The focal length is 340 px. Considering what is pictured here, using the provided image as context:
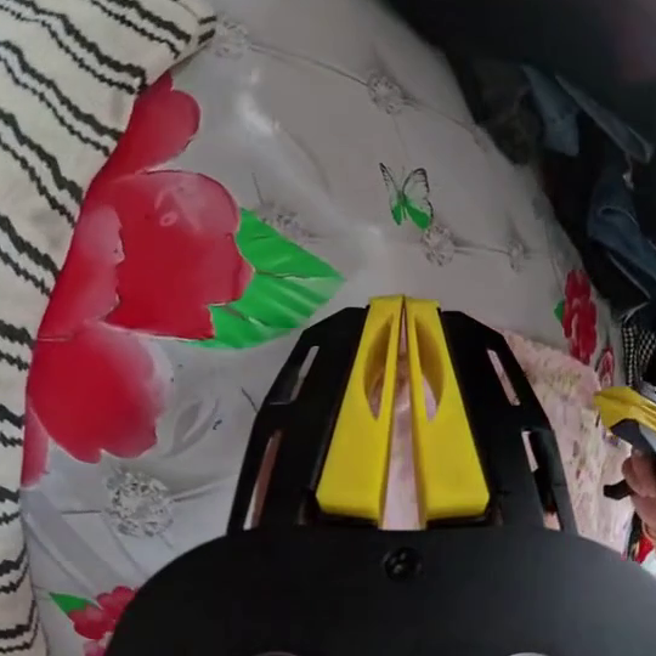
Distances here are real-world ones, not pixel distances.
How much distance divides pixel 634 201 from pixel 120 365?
432 mm

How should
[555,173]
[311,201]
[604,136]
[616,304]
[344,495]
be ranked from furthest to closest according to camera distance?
[616,304] > [555,173] > [604,136] > [311,201] > [344,495]

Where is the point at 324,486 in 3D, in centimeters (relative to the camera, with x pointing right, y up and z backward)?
(-0.2, -3.3, -6.7)

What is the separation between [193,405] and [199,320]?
0.122ft

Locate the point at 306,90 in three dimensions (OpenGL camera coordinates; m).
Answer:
(-0.019, 0.136, -0.170)

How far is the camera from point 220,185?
15.1cm

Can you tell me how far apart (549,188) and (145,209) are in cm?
40.3

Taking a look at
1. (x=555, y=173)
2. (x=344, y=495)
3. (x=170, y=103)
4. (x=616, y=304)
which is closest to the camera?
(x=344, y=495)

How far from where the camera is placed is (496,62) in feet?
0.67

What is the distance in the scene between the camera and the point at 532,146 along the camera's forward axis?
0.833 ft

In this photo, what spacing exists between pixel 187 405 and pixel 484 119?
1.034ft

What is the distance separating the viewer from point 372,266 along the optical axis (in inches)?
7.72

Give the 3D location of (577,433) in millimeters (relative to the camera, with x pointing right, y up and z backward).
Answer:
(293, -136, -326)

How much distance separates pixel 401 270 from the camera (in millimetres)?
208

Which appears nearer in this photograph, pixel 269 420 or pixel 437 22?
pixel 269 420

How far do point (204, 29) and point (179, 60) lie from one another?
0.81 inches

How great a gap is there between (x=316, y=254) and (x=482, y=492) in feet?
0.47

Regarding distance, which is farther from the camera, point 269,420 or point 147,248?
point 147,248

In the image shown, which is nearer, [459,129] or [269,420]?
[269,420]

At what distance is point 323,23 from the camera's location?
0.567 feet

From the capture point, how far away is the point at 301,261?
17.3 centimetres

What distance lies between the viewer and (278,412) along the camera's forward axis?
0.08m

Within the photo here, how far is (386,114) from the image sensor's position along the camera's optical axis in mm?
201
